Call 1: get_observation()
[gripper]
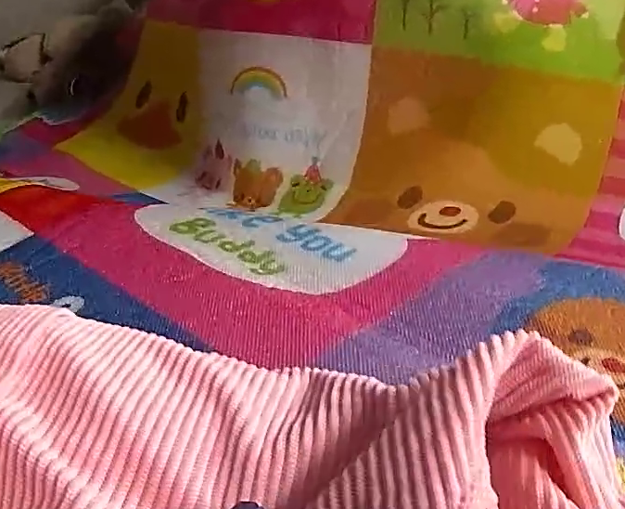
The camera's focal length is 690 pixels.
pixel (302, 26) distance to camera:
21 in
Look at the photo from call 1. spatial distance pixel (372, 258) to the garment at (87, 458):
8 in
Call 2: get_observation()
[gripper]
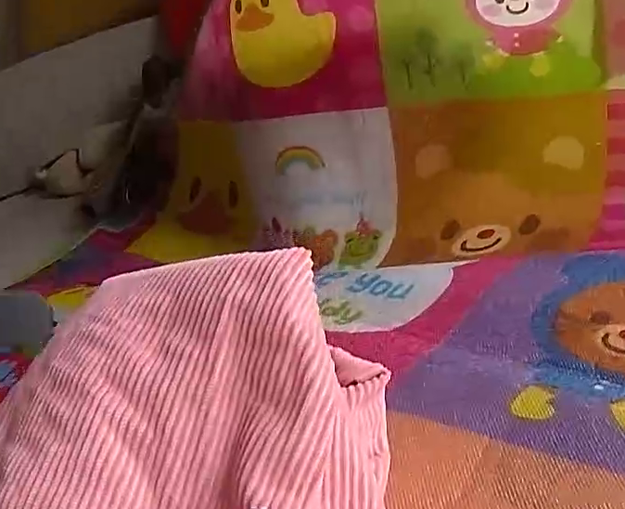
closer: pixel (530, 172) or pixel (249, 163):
Pixel (530, 172)
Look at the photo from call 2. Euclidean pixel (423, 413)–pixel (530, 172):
13 in
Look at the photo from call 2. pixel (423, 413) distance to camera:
12 in
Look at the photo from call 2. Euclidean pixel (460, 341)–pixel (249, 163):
16 in
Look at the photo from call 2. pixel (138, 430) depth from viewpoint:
6 in
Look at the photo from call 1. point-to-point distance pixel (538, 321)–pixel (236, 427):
7 in
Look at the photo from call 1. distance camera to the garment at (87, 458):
6 in
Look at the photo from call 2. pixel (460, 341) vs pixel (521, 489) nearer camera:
Pixel (521, 489)
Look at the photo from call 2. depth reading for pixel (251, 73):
26 in
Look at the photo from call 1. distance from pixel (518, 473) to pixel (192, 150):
23 in
